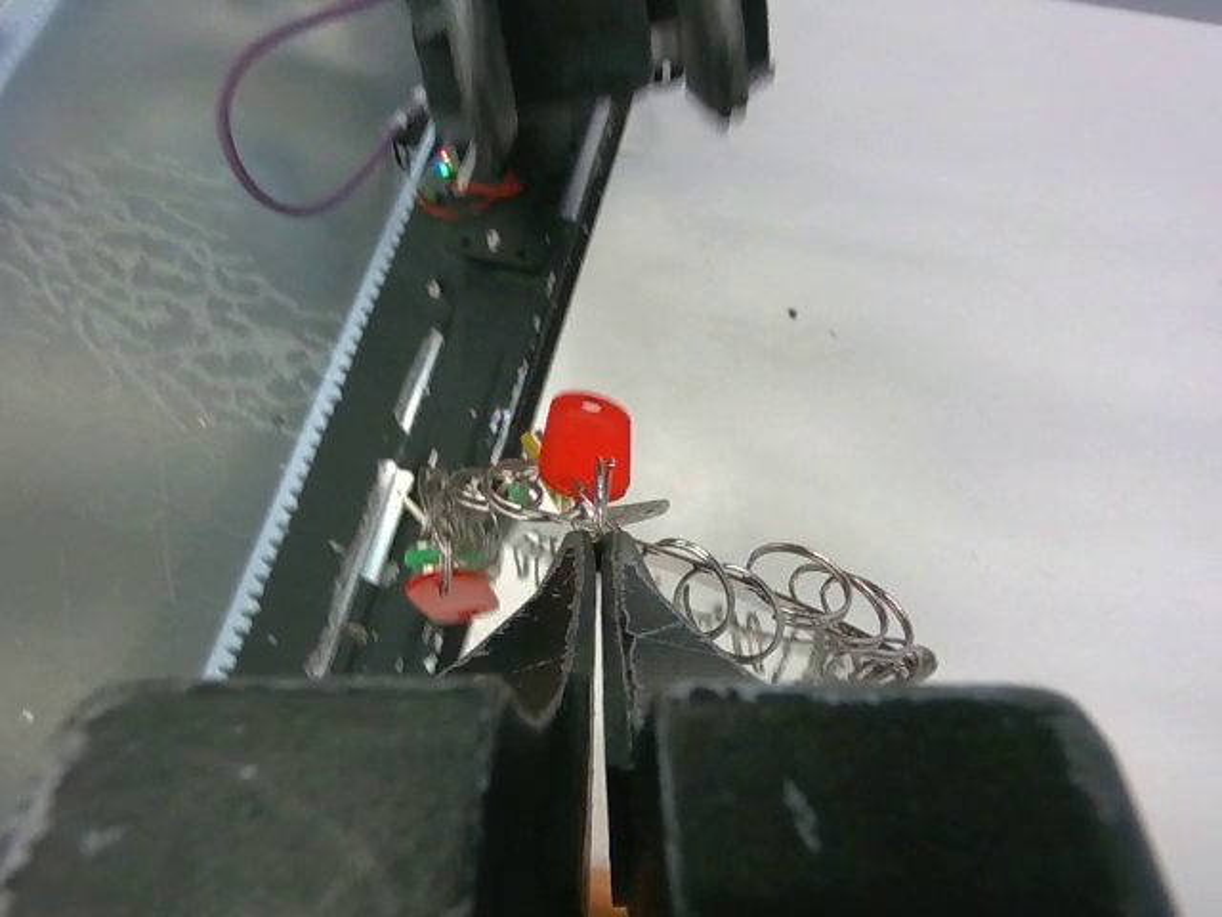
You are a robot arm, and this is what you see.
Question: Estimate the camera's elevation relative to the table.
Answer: 44 centimetres.

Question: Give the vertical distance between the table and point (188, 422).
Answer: 0 centimetres.

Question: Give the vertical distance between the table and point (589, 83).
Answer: 29 centimetres.

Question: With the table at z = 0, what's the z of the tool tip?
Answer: 29 centimetres.

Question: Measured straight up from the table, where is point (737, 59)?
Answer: 34 centimetres.

